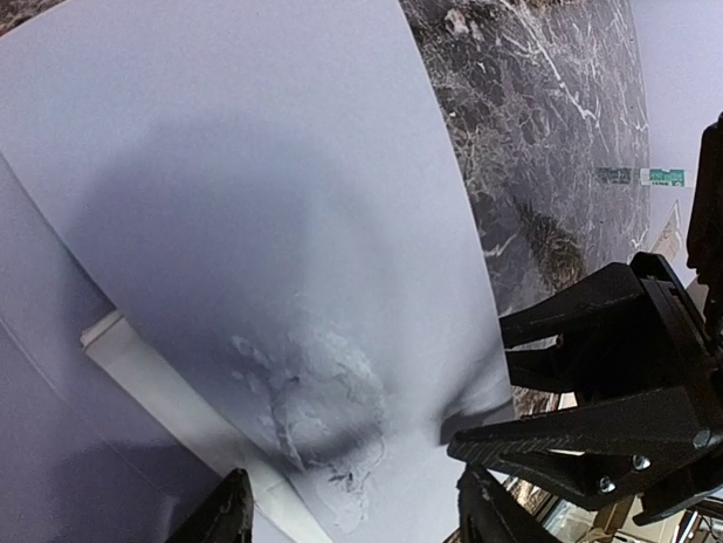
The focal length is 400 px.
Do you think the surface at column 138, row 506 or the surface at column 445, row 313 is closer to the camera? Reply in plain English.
Closer: the surface at column 138, row 506
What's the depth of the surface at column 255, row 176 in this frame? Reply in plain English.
About 8.3cm.
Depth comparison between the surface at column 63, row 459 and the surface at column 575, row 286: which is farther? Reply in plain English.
I think the surface at column 575, row 286.
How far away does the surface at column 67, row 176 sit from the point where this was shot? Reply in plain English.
Around 5.9cm.
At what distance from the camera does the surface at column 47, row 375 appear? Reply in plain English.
It's 5.9cm away.
